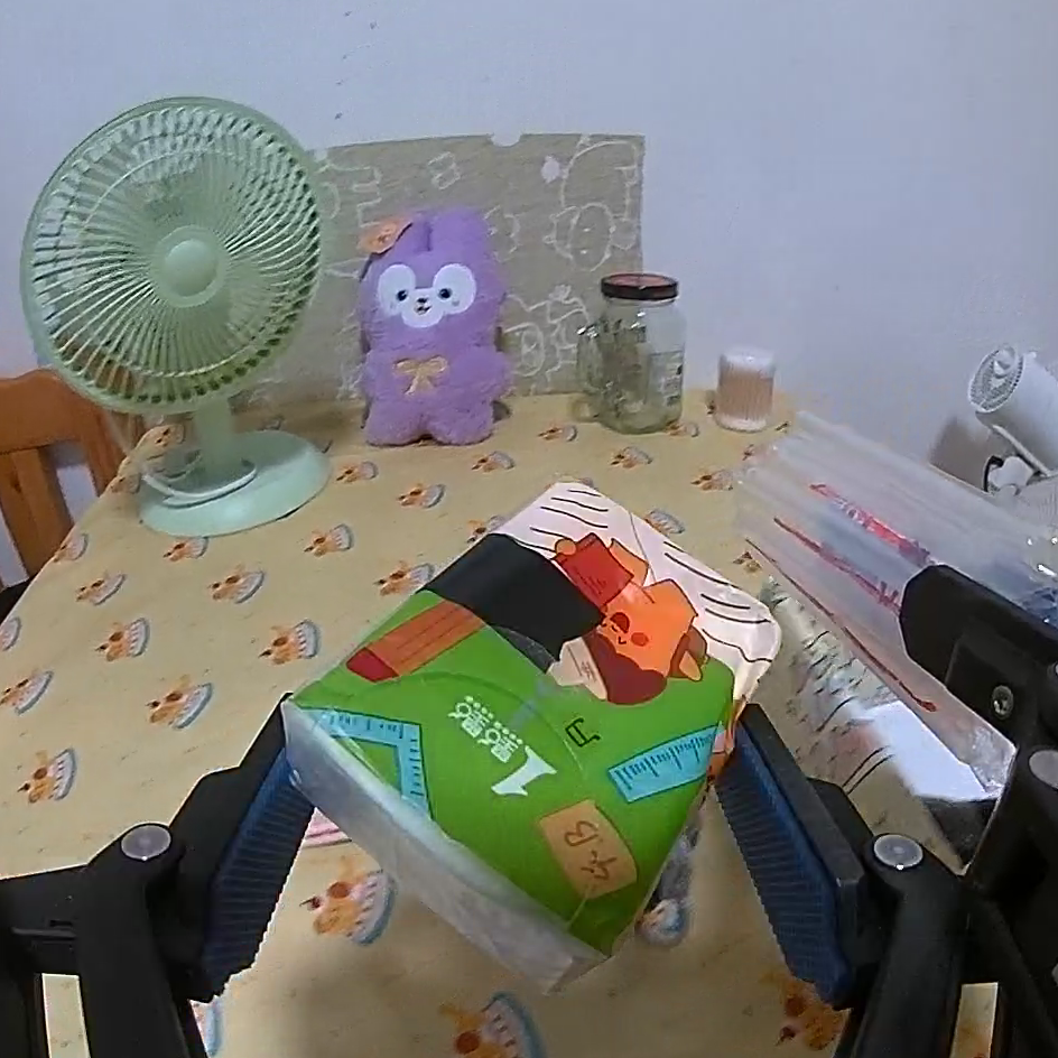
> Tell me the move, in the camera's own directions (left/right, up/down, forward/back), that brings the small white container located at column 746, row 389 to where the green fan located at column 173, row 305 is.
Left by 0.44 m, up by 0.01 m and back by 0.25 m
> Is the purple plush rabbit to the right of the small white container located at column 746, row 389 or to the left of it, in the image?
Left
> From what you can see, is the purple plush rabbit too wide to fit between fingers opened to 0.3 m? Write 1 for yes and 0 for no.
0
